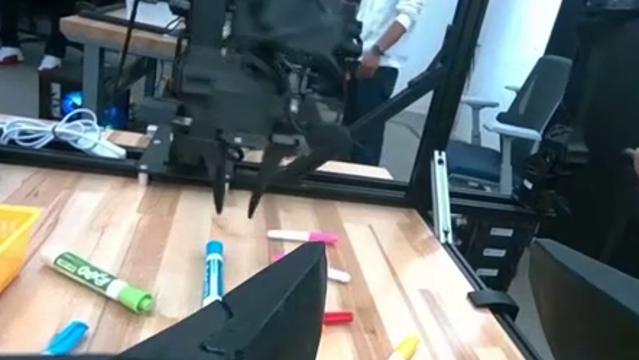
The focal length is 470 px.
- the light-blue marker located at (211, 265) alignment move from the gripper axis: Left by 19.2 centimeters, down by 18.5 centimeters.
- lateral gap from the fingertips to the green marker located at (64, 262): Left by 30.9 centimeters.
